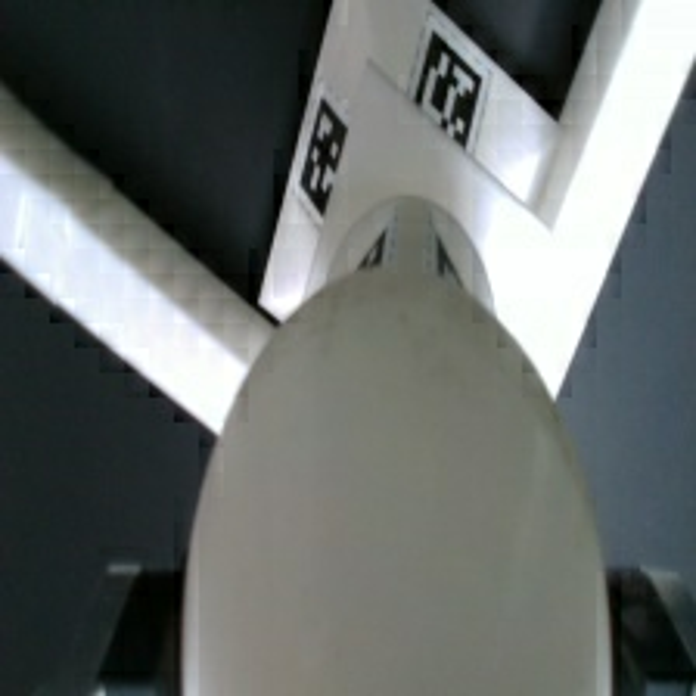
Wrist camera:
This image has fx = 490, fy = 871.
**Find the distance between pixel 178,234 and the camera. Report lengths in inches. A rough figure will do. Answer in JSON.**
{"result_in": 8}

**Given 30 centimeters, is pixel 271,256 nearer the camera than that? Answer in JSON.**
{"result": true}

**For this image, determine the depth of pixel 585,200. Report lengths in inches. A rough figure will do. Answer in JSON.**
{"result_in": 6}

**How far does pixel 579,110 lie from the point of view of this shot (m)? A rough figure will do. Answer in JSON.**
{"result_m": 0.17}

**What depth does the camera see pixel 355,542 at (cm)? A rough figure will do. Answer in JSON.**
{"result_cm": 6}

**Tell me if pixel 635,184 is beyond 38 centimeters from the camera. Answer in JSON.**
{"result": false}

